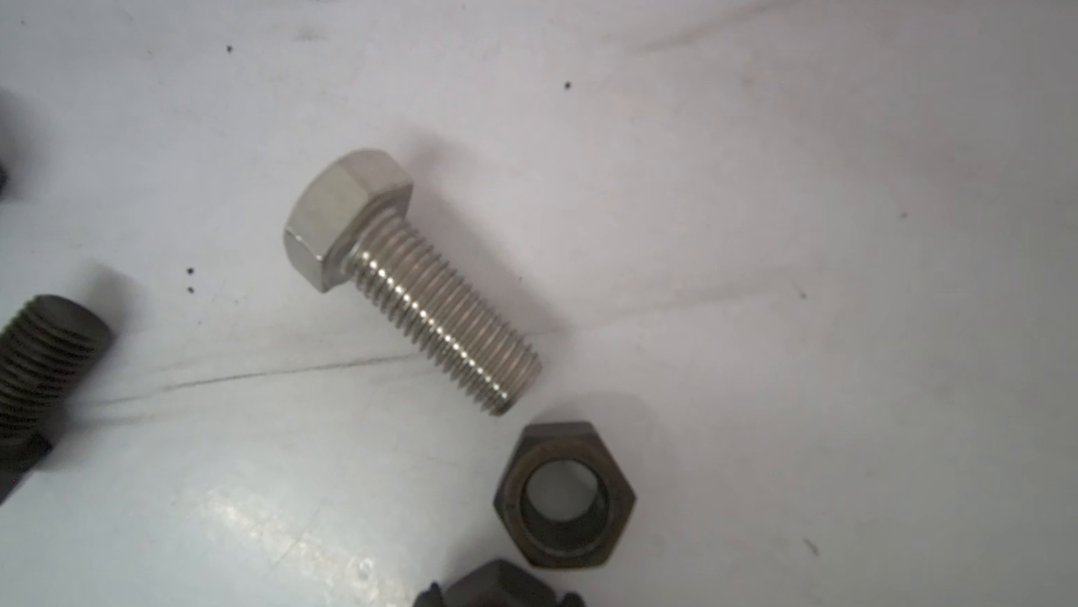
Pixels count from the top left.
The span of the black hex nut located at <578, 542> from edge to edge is 2.3 cm.
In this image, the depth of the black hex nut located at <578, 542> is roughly 8.7 cm.
